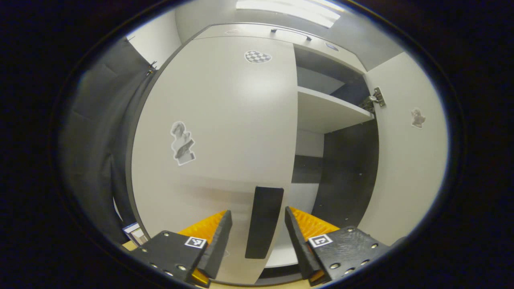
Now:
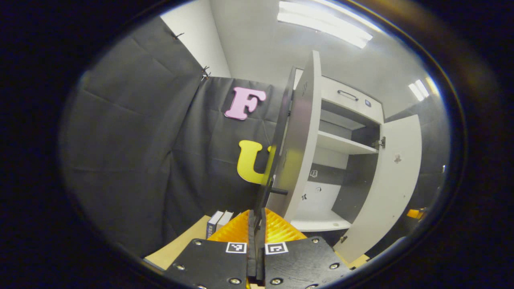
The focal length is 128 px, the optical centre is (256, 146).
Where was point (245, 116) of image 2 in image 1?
hidden
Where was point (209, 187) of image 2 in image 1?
hidden
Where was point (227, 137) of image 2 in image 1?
hidden
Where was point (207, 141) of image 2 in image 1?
hidden
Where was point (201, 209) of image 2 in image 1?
hidden
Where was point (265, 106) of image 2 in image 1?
hidden
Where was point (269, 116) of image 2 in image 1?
hidden
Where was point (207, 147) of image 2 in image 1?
hidden
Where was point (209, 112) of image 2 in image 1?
hidden
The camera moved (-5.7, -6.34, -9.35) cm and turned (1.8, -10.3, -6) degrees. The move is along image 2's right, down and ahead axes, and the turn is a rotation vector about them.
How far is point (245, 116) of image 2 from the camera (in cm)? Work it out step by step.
Match in image 1: hidden, so can't triangulate
Estimated depth ≈ 79.7 cm
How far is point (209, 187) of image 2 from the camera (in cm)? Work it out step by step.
Match in image 1: hidden, so can't triangulate
Estimated depth ≈ 73.0 cm
